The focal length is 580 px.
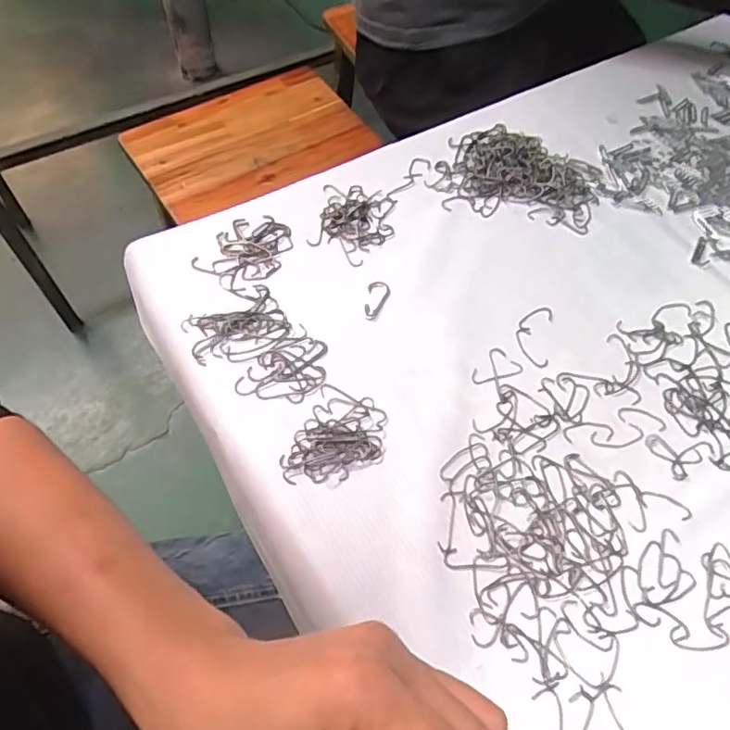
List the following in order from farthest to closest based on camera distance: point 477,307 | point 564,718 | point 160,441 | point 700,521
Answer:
point 160,441
point 477,307
point 700,521
point 564,718

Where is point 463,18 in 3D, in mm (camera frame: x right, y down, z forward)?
(120, -421, 699)

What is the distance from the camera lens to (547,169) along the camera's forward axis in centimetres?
53.3

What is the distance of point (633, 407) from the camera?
42.8cm

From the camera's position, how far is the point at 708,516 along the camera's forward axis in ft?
1.274

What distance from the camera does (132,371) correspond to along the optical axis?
50.74 inches

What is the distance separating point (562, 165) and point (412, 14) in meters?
0.289

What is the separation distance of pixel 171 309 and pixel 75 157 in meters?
1.325

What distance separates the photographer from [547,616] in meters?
0.352

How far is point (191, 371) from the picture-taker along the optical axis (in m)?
0.418

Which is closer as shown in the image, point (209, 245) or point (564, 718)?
point (564, 718)

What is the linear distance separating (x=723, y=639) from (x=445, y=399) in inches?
8.85

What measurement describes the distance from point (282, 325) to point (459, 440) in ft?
0.520

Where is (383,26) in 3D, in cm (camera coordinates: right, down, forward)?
(2.3, -41.7, 70.9)

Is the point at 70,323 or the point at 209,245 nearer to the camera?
the point at 209,245

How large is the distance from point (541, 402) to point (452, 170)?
24.1 centimetres

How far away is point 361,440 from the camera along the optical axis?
0.393m

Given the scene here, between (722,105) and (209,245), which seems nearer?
(209,245)

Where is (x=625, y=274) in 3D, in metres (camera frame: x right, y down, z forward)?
(0.221, -0.077, 0.488)

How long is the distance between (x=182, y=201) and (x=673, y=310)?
57.1cm

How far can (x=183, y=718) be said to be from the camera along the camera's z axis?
183 mm

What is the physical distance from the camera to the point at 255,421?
39.9 centimetres

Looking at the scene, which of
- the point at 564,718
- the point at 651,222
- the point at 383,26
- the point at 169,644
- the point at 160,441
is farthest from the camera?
the point at 160,441
